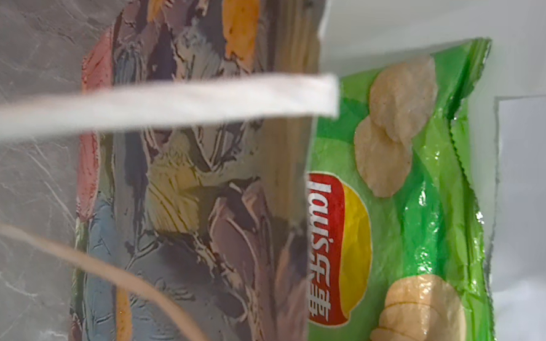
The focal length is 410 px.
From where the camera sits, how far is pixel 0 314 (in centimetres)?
30.7

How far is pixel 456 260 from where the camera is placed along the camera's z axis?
0.15 m

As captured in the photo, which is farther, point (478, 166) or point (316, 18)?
point (478, 166)

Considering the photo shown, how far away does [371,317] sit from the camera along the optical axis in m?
0.16

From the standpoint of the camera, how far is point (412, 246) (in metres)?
0.15

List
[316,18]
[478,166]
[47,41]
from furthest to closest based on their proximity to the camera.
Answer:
[47,41] → [478,166] → [316,18]

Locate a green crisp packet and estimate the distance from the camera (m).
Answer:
(398, 257), 0.156 m

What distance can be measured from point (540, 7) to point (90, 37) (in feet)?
1.13

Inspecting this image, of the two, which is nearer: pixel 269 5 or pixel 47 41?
pixel 269 5

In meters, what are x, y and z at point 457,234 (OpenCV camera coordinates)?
(0.068, 0.023, 0.151)

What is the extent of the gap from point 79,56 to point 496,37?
1.090 ft

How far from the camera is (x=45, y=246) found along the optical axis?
1.051 ft

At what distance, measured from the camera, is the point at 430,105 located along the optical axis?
0.510 feet

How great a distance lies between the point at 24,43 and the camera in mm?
360

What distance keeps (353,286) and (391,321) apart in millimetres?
19

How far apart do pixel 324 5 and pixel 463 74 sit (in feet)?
0.38

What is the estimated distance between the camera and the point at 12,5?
36.5 cm

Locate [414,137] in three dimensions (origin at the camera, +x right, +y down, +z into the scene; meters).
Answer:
(0.054, -0.011, 0.157)
